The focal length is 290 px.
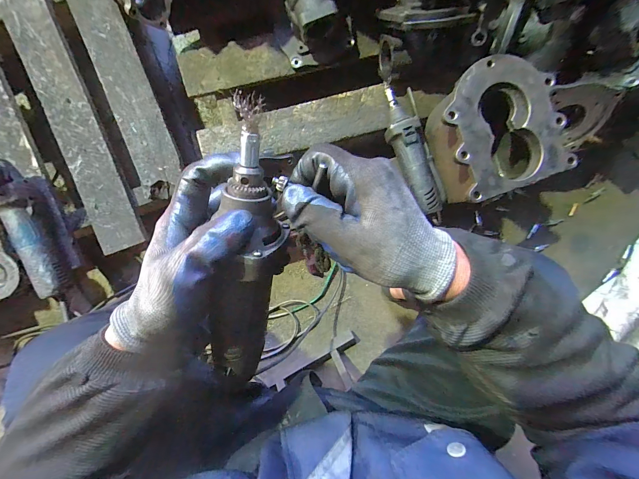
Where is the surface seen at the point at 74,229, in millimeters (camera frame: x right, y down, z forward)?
(-523, -22, 626)

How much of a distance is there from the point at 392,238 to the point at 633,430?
9.33 inches

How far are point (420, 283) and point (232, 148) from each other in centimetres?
53.3

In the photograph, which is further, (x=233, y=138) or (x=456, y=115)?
(x=233, y=138)

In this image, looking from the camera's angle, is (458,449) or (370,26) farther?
(370,26)

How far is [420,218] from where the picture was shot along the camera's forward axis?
0.690 ft

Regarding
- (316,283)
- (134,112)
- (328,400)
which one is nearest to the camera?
(328,400)

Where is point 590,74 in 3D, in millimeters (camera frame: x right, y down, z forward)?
(540, -329, 584)

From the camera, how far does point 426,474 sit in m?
0.22

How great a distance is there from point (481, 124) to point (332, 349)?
0.59 meters

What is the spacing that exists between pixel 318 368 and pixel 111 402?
61.5 cm

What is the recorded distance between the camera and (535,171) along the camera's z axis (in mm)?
530

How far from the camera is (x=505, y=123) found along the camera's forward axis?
1.776 ft

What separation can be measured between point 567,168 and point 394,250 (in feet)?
1.77

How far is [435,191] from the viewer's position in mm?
618

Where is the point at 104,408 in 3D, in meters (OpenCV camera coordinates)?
(-0.158, 0.125, 0.216)

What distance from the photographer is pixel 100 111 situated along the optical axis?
1.983 ft

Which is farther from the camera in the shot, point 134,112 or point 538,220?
point 538,220

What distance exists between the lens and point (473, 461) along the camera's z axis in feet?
0.72

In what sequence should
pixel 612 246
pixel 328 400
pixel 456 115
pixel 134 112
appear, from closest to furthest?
1. pixel 328 400
2. pixel 456 115
3. pixel 134 112
4. pixel 612 246

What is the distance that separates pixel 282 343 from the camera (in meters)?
0.76

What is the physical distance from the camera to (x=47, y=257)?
0.57m

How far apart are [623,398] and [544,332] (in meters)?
0.09
